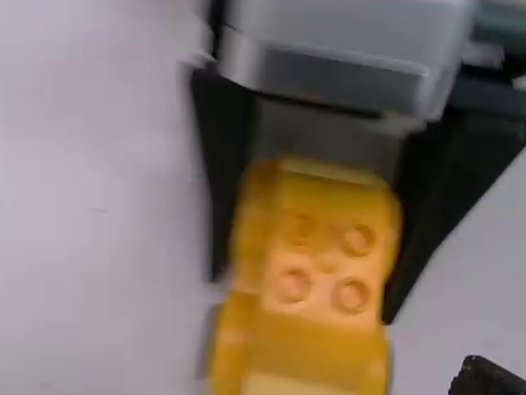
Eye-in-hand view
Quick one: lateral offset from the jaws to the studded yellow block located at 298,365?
Right by 24mm
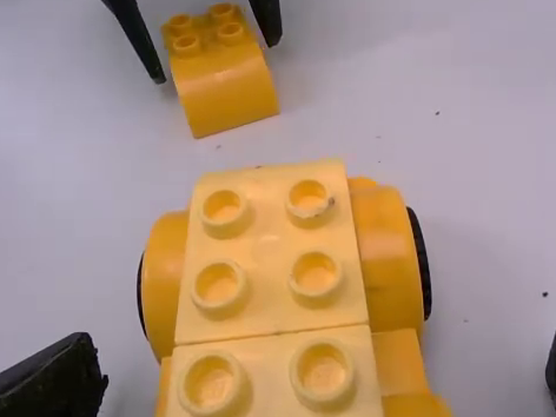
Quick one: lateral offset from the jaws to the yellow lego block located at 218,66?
Left by 37mm
